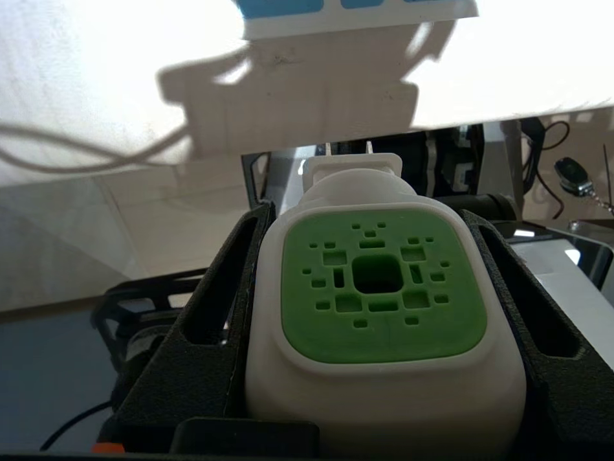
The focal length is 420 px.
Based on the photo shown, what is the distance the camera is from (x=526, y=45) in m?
0.209

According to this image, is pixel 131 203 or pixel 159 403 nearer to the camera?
pixel 159 403

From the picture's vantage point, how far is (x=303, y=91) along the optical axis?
21.9 cm

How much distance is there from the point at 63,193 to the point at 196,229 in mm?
337

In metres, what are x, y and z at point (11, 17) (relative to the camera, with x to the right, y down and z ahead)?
(-0.131, -0.095, 0.194)

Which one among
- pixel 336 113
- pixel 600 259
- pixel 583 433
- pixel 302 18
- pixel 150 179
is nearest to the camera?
pixel 583 433

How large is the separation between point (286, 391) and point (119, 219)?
1.193m

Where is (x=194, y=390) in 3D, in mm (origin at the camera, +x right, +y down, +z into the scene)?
(-18, 26, 70)

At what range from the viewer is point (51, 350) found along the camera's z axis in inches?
46.71

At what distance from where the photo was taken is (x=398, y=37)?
0.672 ft

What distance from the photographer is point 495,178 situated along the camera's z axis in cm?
80.6

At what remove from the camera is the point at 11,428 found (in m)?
1.030

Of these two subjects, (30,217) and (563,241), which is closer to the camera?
(563,241)

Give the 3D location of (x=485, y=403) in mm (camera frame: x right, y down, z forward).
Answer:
(28, 27, 65)

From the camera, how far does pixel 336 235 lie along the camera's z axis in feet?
0.281

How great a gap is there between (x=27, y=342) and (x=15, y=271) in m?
0.203

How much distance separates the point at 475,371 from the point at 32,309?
4.934 feet

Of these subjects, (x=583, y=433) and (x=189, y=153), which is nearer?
(x=583, y=433)

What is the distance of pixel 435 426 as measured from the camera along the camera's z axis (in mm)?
64

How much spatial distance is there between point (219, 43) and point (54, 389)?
119.2 cm

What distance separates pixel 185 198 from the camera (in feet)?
3.685

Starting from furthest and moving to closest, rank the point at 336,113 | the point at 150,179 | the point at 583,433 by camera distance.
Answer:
the point at 150,179, the point at 336,113, the point at 583,433
